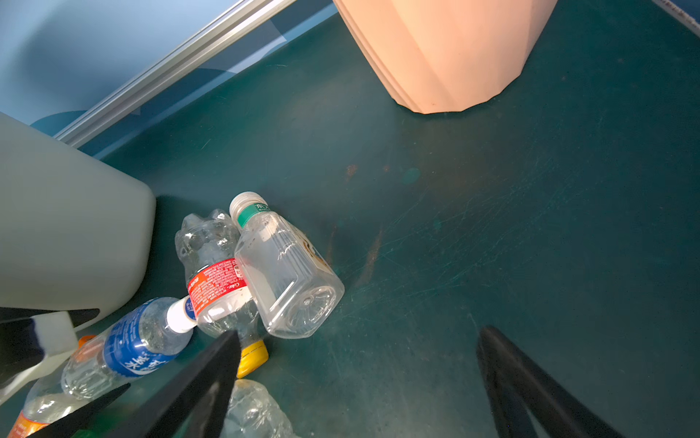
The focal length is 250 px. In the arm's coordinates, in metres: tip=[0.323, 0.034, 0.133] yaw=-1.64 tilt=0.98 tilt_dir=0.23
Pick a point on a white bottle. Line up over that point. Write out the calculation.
White bottle: pixel (297, 289)
Spot straight below the gripper: (410, 335)
Gap right in the picture ≈ -0.068 m
Gap up in the picture ≈ 0.029 m
Picture right, in the arm's axes = (cos(yaw), sin(yaw)) = (cos(-1.64), sin(-1.64)) = (-0.069, -0.998)
Picture up, in the arm's axes = (-sin(yaw), cos(yaw)) = (0.998, -0.069)
Move = gap right × picture right + gap up × picture up = -0.068 × (-0.069, -0.998) + 0.029 × (0.998, -0.069) = (0.034, 0.066) m
Goal = tip + move = (0.323, 0.034) + (0.034, 0.066) = (0.357, 0.100) m
Distance to move = √(0.034² + 0.066²) = 0.074 m
Lined up before moving (within 0.02 m)? 0.074 ≥ 0.02, so no
